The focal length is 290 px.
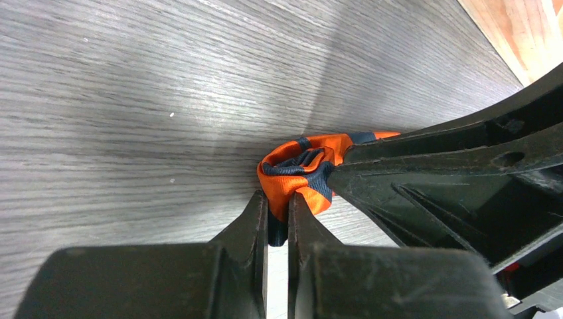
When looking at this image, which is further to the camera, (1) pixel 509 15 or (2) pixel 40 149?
(1) pixel 509 15

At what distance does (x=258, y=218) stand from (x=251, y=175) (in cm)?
5.5

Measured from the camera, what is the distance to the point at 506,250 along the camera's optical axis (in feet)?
0.370

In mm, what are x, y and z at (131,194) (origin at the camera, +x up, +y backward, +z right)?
(-14, -119, -62)

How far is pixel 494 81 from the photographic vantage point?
1.018 feet

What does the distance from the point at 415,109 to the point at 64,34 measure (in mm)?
228

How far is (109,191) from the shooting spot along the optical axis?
113 mm

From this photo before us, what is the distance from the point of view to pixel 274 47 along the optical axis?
0.431ft

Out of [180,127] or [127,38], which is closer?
[127,38]

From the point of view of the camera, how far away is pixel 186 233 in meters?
0.144

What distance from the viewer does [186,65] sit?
0.366 feet

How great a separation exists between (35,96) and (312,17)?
114 mm

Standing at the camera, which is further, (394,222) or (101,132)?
(394,222)

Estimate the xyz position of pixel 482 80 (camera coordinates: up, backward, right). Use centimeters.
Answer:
(8.2, -28.9, 20.5)

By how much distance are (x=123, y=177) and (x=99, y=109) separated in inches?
1.12

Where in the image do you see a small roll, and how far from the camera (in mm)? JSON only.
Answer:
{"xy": [301, 174], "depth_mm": 137}

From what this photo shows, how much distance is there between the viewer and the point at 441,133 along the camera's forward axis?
14.4 centimetres

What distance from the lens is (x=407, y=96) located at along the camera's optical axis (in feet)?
0.710
